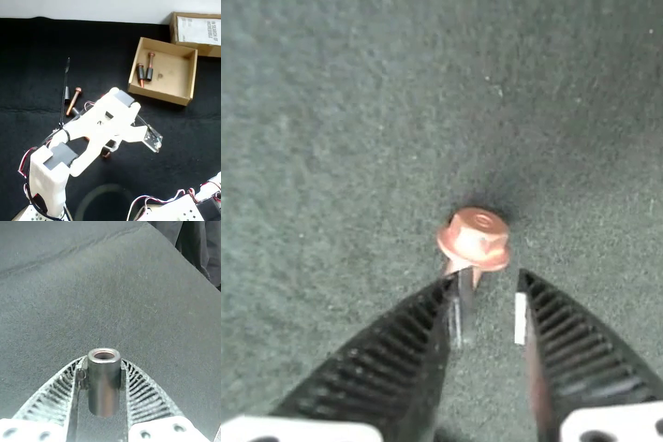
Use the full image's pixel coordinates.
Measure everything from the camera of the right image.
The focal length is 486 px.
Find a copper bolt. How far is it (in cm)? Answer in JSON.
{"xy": [473, 241], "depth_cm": 13.5}
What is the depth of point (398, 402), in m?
0.08
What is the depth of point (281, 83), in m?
0.11
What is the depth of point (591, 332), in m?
0.10
